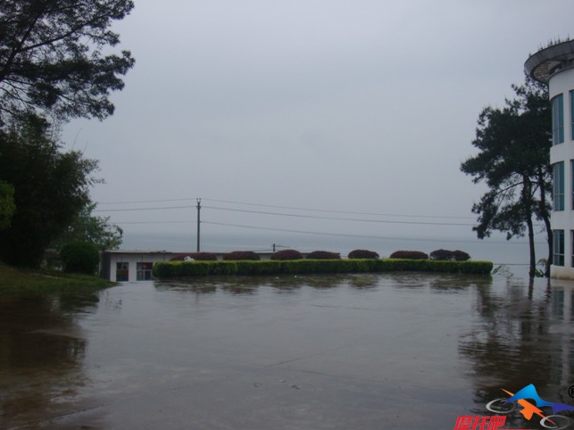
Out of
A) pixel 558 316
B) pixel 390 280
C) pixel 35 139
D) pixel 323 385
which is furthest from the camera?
pixel 390 280

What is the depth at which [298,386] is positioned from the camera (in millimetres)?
6916

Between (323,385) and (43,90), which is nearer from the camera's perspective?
(323,385)

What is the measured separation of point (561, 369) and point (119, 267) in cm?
3775

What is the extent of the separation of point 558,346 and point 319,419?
5909mm

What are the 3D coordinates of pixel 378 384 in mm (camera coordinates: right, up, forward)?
(1121, -2084, 7049)

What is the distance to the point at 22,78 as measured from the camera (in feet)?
76.0

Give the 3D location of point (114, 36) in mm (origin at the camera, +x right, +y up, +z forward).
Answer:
(-7198, 7477, 23912)

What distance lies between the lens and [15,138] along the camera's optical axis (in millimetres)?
22408

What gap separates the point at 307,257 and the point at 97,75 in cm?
1515

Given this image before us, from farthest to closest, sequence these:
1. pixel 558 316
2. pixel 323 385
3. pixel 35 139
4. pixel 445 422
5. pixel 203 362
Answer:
pixel 35 139 → pixel 558 316 → pixel 203 362 → pixel 323 385 → pixel 445 422

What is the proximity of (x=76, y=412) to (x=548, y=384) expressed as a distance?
5.47m

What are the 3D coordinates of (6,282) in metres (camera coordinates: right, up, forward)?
(-8.86, -2.13, 18.12)

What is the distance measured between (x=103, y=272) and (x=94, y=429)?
1388 inches

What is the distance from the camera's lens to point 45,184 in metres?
21.6

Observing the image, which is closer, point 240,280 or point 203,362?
point 203,362

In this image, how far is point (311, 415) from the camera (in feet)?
18.9

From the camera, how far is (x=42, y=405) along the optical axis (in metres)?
6.00

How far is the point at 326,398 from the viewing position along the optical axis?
640 cm

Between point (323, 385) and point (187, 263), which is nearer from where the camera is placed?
point (323, 385)

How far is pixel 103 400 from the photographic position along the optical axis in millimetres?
6288

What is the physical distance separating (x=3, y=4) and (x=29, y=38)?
4.81 feet

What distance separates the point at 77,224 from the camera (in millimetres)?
44692
